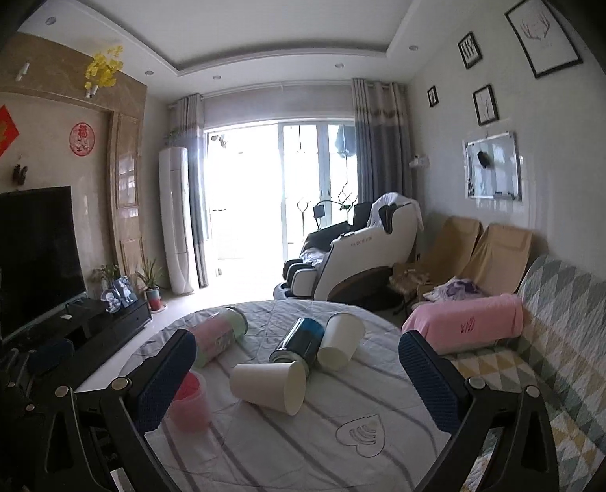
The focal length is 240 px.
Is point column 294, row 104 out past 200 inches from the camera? no
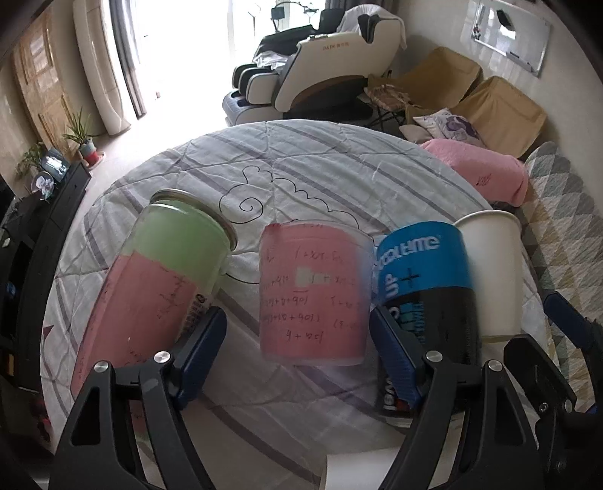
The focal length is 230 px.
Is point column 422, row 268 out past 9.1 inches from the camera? no
